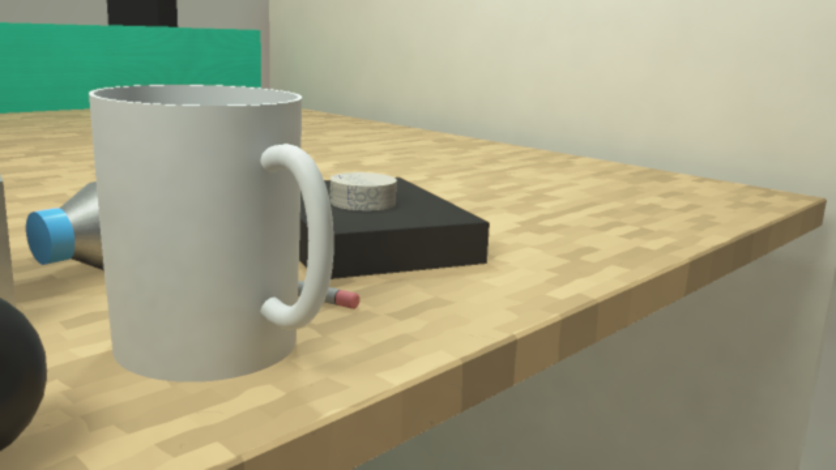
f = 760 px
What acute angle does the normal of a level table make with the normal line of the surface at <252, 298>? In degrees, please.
89

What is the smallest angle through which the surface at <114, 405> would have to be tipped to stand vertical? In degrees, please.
90

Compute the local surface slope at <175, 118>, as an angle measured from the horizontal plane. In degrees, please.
90

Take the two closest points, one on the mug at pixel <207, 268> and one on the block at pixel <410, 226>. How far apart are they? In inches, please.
2.4

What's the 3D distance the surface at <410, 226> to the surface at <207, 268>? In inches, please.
7.3

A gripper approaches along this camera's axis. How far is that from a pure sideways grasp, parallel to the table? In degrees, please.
16

